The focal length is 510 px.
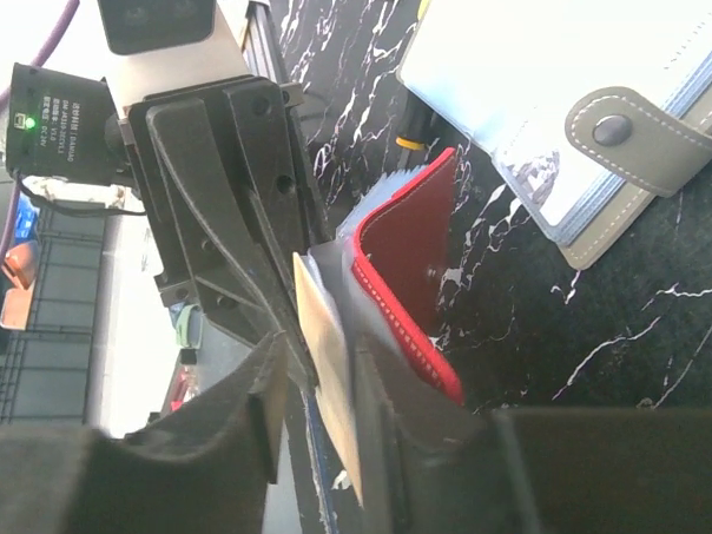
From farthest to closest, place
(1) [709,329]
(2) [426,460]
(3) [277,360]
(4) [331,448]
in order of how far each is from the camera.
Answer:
(4) [331,448] > (1) [709,329] > (3) [277,360] > (2) [426,460]

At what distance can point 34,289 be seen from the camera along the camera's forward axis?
2418mm

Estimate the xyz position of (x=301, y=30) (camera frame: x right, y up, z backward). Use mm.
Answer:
(-60, 257, -553)

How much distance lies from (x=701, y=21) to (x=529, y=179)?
0.245 feet

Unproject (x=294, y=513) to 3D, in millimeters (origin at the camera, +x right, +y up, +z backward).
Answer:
(-53, -208, -425)

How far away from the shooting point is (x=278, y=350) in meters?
0.122

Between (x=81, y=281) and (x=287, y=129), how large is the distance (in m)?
2.706

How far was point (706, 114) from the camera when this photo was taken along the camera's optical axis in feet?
0.530

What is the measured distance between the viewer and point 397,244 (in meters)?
0.180

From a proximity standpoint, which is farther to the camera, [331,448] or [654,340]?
[331,448]

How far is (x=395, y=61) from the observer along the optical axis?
13.94 inches

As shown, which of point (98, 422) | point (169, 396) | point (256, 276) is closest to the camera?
point (256, 276)

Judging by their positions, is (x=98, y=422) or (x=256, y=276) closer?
(x=256, y=276)

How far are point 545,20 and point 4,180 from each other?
1.087m

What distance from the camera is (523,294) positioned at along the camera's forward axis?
0.749ft

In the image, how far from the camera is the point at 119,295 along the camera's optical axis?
2549mm

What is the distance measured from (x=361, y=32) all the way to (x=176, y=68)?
9.65 inches

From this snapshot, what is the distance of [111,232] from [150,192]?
2.859 meters

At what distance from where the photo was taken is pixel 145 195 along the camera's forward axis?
21.5 cm

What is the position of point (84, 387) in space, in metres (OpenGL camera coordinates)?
(-1.218, -0.539, -2.203)

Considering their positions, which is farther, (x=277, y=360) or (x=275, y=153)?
(x=275, y=153)

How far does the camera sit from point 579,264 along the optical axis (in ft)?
0.649

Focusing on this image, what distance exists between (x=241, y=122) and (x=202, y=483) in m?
0.172
